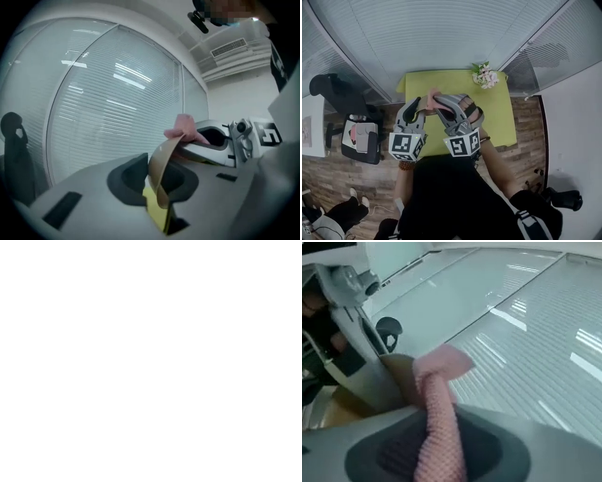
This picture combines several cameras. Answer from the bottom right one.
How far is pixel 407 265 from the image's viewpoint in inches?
96.84

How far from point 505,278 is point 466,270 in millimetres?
471

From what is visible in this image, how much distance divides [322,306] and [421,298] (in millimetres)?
1192

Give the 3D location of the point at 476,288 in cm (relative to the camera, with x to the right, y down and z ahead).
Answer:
(16.7, -48.5, 89.4)

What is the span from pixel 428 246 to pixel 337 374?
3481 millimetres

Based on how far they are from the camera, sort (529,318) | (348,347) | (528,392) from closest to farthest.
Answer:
1. (348,347)
2. (528,392)
3. (529,318)

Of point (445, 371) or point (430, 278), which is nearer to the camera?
point (445, 371)

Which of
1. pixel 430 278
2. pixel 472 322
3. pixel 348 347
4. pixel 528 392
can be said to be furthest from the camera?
pixel 430 278

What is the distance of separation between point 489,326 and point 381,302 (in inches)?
56.24

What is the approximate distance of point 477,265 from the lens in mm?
1107

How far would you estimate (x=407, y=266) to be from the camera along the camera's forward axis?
2368 millimetres

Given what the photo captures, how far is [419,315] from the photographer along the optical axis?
965 millimetres

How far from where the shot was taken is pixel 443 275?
1.270 m

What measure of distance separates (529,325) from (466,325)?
298 millimetres

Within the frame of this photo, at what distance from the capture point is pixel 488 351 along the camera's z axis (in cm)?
59.2

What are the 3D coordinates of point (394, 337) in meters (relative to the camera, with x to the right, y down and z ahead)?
(-0.293, -0.119, 0.699)

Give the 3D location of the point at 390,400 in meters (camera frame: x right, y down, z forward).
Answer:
(-0.049, 0.033, 0.115)

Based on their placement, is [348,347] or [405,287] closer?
[348,347]

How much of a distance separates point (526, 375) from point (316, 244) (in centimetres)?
55.6

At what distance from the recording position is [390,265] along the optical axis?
8.190 feet

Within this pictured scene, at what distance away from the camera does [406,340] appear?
33.12 inches

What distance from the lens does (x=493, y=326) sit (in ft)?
2.149
